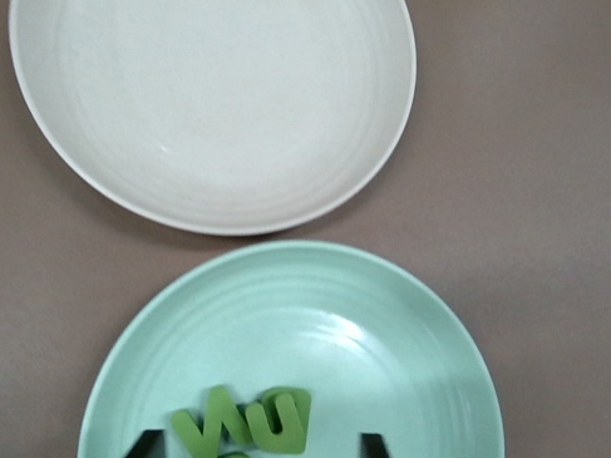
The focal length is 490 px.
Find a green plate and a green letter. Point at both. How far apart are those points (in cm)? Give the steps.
Green plate: pixel (326, 319), depth ≈ 25.0 cm
Green letter: pixel (222, 413), depth ≈ 23.1 cm
Offset across the image ≈ 6.7 cm
Depth offset = 25.0 − 23.1 = 1.9 cm
Distance = √(offset across the image² + depth offset²) = √(6.7² + 1.9²) = 7.0 cm
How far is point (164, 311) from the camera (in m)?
0.220
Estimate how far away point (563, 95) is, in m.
0.301
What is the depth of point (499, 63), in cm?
29.5
